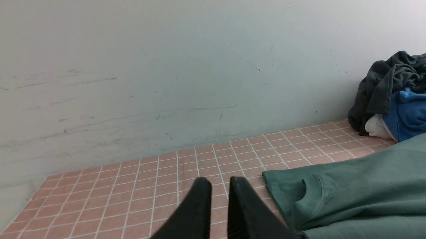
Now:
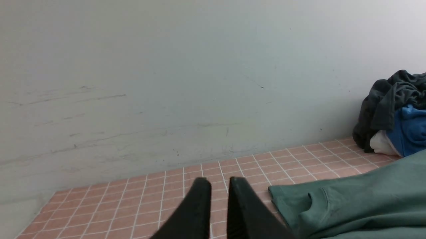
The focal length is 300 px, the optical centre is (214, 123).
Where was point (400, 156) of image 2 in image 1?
[395, 140]
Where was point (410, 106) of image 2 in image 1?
[407, 89]
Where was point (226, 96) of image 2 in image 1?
[220, 79]
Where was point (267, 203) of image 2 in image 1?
[261, 190]
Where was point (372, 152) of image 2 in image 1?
[367, 135]
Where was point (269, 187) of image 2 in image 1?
[263, 172]
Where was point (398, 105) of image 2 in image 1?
[396, 89]
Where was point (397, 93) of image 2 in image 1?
[396, 75]
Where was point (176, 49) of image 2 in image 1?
[167, 30]
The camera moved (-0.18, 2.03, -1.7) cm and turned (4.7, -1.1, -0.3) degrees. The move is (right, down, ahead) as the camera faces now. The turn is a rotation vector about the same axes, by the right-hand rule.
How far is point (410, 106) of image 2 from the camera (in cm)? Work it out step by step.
Match in image 1: (407, 89)
Lens distortion: small
With the camera's turn undone = (407, 89) rotated by (-4.7, 1.1, 0.3) degrees = (414, 115)
Disparity in y = 115 − 106 = 9 px, too small to triangulate
Depth ≈ 66.1 cm
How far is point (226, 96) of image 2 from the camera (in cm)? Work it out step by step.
Match in image 1: (220, 79)
Lens distortion: small
With the camera's turn undone = (220, 79) rotated by (-4.7, 1.1, 0.3) degrees = (226, 104)
Disparity in y = 104 − 96 = 8 px, too small to triangulate
Depth ≈ 75.4 cm
